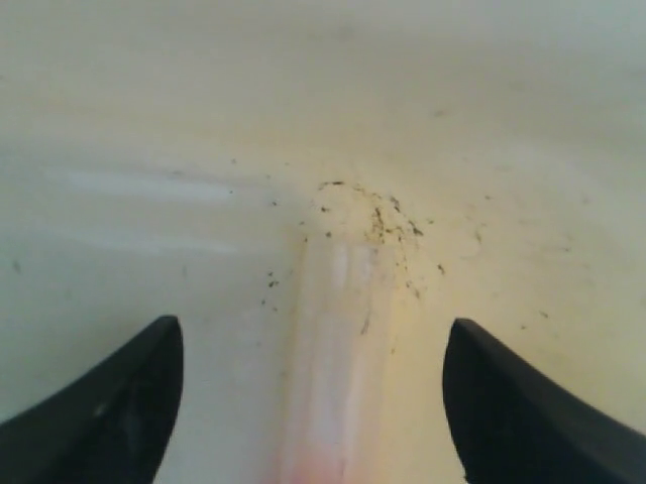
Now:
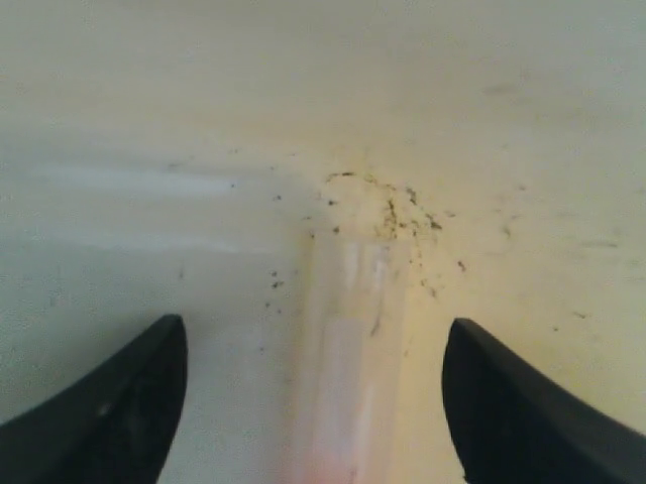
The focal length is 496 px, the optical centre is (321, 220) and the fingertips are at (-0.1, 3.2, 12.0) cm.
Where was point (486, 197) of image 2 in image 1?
[460, 206]
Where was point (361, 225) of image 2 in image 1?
[351, 230]
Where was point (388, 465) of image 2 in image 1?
[376, 457]
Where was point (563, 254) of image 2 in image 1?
[525, 256]
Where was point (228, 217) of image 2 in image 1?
[227, 220]
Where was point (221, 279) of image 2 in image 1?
[220, 278]
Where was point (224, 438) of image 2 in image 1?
[222, 429]
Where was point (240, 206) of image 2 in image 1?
[238, 210]
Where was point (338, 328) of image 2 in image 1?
[330, 326]
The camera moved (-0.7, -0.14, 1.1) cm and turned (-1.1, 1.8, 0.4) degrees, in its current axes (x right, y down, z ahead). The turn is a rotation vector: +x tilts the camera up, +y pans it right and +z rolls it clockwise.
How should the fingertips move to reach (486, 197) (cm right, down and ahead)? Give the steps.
Match in image 1: (460, 206)
Lens distortion: small
Corrected for the turn = (460, 206) rotated by (1.1, -1.8, -0.4) degrees = (443, 196)
Parallax in x = 443 - 486 = -43 px
Pixels from centre = 443 - 321 = 122 px
Depth = (focal length · move right - pixels from centre · move ahead) / parallax = (496 · (-0.7) - 122 · 1.1) / (-43) = (-347.2 - 134.2) / (-43) = -481.4 / (-43) = 11.2 cm
Right of the camera = (x - centre x) · depth / focal length = (486 - 321) · 11.2 / 496 = 3.7 cm
Down from the camera = (y - centre y) · depth / focal length = (197 - 220) · 11.2 / 496 = -0.5 cm
From the fingertips = (right, down, depth) - fingertips = (3.7, -0.5, 11.2) - (-0.1, 3.2, 12.0) = (3.8, -3.7, -0.8) cm
Would closing now pinch that exact spot? no
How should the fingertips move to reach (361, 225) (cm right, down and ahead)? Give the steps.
Match in image 1: (351, 230)
Lens distortion: small
Corrected for the turn = (351, 230) rotated by (1.1, -1.8, -0.4) degrees = (335, 220)
Parallax in x = 335 - 361 = -26 px
Pixels from centre = 335 - 321 = 14 px
Depth = (focal length · move right - pixels from centre · move ahead) / parallax = (496 · (-0.7) - 14 · 1.1) / (-26) = (-347.2 - 15.4) / (-26) = -362.6 / (-26) = 13.9 cm
Right of the camera = (x - centre x) · depth / focal length = (361 - 321) · 13.9 / 496 = 1.1 cm
Down from the camera = (y - centre y) · depth / focal length = (225 - 220) · 13.9 / 496 = 0.1 cm
From the fingertips = (right, down, depth) - fingertips = (1.1, 0.1, 13.9) - (-0.1, 3.2, 12.0) = (1.2, -3.1, 1.9) cm
Would closing now pinch that exact spot? no
